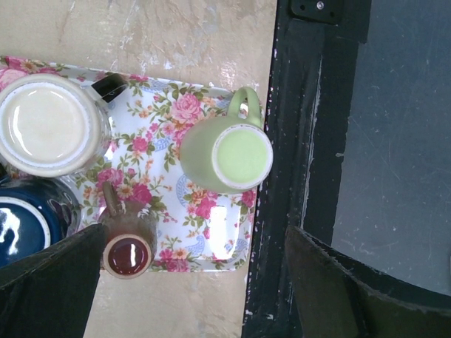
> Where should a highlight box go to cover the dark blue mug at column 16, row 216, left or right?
left
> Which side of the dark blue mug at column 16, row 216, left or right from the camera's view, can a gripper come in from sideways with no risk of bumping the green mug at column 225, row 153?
left
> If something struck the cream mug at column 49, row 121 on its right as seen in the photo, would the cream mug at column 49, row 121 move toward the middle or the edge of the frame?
the edge
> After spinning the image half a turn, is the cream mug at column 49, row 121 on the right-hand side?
yes
